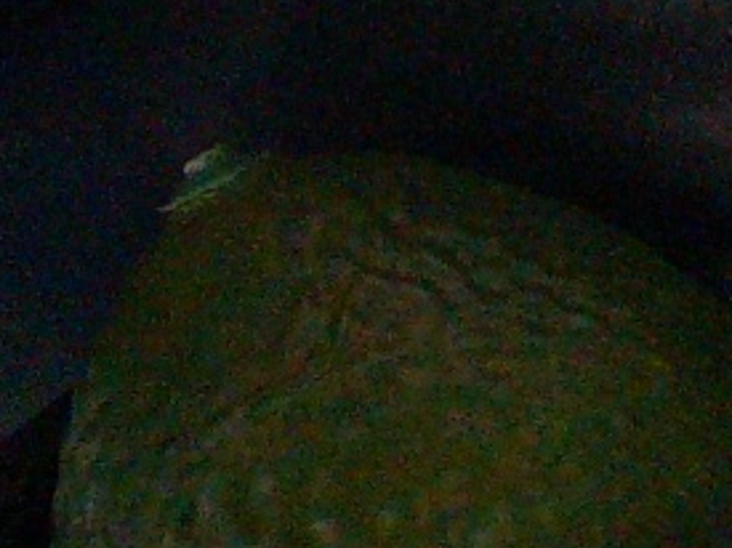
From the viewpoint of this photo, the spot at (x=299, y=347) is 7.4 cm away.
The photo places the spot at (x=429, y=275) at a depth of 7.4 cm.
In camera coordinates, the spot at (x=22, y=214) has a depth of 12.1 cm.
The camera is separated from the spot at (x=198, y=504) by 7.2 cm.
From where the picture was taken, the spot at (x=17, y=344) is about 12.3 cm away.
